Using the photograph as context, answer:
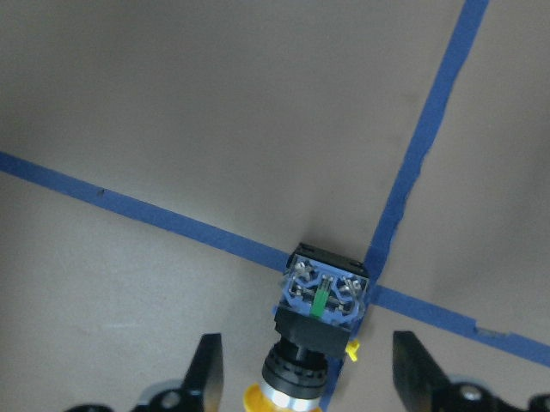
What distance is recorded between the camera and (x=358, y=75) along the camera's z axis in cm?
18.2

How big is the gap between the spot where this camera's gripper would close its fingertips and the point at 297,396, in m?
0.025

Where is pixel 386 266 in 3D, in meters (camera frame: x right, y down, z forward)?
(0.053, 0.028, 0.190)

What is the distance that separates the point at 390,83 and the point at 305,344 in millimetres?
121

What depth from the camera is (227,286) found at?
201 millimetres

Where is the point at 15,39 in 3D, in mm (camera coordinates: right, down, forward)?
(-132, -85, 201)

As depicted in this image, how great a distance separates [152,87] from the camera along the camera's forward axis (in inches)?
7.67

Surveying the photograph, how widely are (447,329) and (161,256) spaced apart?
0.474ft

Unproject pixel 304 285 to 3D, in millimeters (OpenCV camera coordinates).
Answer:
(12, 33, 167)

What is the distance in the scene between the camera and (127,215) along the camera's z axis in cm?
20.4

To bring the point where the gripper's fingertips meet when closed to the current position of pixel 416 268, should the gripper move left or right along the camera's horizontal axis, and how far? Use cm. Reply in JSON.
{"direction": "right", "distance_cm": 5.4}

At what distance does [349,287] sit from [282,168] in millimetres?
64

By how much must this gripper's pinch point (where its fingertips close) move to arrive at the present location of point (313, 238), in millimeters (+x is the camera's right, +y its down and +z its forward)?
(6, -43, 33)

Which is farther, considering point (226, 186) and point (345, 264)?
point (226, 186)

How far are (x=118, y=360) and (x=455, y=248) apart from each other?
0.181 meters

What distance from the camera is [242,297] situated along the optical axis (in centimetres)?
20.1

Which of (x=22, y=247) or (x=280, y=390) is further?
(x=22, y=247)

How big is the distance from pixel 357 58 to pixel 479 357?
15.2cm

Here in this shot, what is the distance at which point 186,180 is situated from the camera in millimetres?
198

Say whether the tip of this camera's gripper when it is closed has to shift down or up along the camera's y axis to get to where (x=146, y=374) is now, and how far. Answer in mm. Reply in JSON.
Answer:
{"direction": "down", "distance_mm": 31}

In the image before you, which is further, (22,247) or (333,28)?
(22,247)

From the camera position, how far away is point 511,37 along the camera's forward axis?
173 mm

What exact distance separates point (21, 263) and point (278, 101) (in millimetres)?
161

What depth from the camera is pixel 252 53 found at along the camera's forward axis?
7.37 inches

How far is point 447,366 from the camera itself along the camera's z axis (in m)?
0.192
